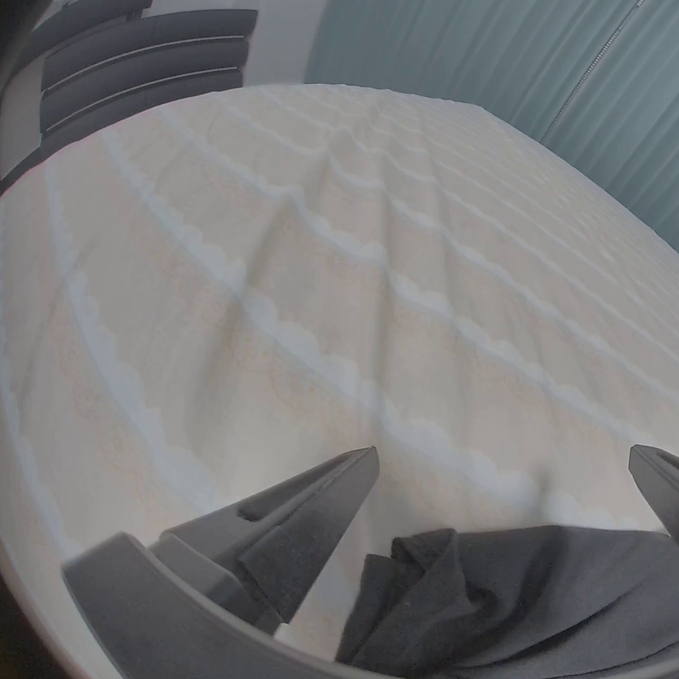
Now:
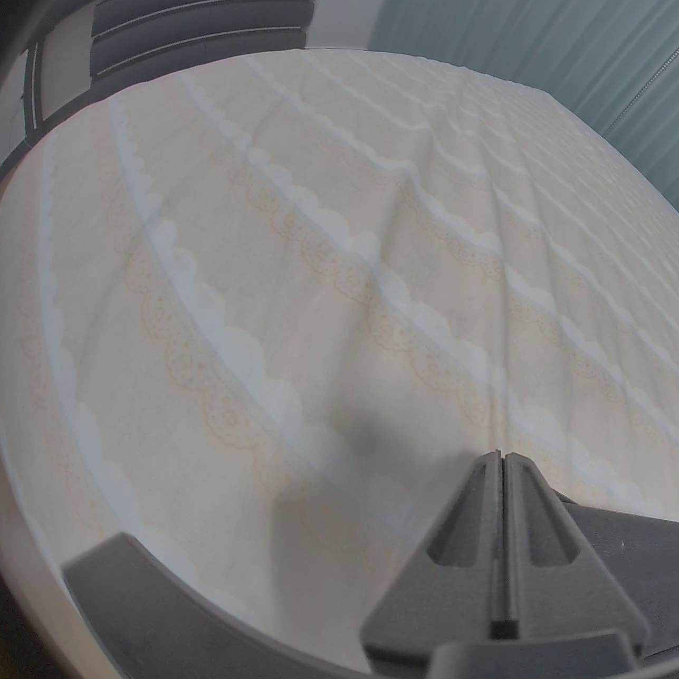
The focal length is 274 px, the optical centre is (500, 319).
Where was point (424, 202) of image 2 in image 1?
[307, 222]
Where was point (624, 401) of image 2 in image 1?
[546, 401]
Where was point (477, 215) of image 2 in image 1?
[365, 227]
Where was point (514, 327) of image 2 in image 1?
[395, 335]
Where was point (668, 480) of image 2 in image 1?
[616, 482]
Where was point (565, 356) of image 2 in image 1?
[462, 360]
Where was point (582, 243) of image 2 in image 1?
[495, 241]
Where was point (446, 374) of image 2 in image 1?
[308, 392]
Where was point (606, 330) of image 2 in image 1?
[521, 326]
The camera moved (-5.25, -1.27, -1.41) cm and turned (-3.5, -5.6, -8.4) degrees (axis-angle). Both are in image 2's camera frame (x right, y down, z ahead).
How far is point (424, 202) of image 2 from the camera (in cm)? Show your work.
In image 1: (307, 222)
Lens distortion: too large to triangulate
Estimated depth ≈ 18.1 cm
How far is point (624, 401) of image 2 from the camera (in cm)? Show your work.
In image 1: (546, 401)
Lens distortion: too large to triangulate
Estimated depth ≈ 18.8 cm
